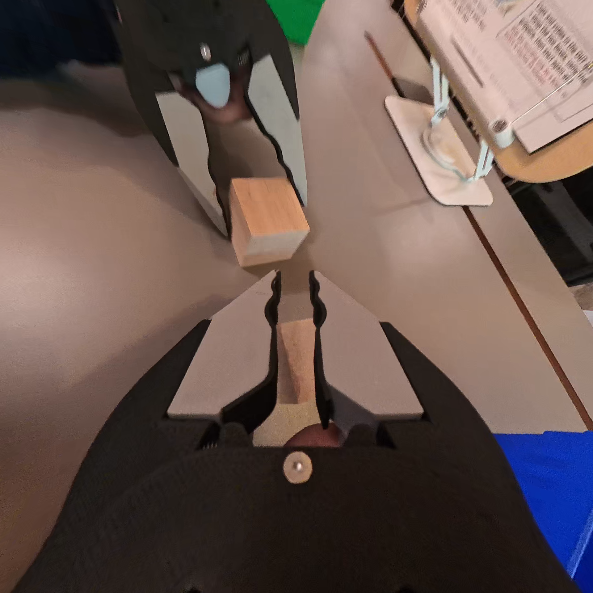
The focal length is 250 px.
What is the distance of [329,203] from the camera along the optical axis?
0.29 meters

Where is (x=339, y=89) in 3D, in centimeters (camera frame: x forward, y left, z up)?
(38.9, -6.7, 32.4)

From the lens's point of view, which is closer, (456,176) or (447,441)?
(447,441)

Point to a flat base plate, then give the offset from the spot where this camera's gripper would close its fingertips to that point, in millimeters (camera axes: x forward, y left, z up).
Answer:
(426, 134), offset (271, -223, 261)

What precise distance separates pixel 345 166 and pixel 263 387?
1.097 feet

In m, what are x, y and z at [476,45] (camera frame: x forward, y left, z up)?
(0.282, -0.204, 0.284)

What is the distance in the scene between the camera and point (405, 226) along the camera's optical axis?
1.082ft

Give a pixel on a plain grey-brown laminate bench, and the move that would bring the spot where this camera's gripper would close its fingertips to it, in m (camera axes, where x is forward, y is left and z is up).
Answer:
(401, 288), offset (0.134, -0.122, -0.006)

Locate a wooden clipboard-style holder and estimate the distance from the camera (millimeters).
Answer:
[542,166], 257 millimeters

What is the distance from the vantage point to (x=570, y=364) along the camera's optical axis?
35.4cm

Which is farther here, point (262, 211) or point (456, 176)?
point (456, 176)

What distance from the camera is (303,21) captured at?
36.3 centimetres

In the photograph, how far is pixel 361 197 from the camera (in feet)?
1.04

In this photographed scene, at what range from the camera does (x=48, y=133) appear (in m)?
0.20

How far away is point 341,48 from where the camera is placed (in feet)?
1.44

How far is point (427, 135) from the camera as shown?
422 millimetres

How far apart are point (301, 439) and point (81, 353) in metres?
0.16

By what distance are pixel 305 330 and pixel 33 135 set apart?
26.7 cm

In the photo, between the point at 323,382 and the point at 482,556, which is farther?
the point at 323,382

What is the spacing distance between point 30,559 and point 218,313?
0.535 feet
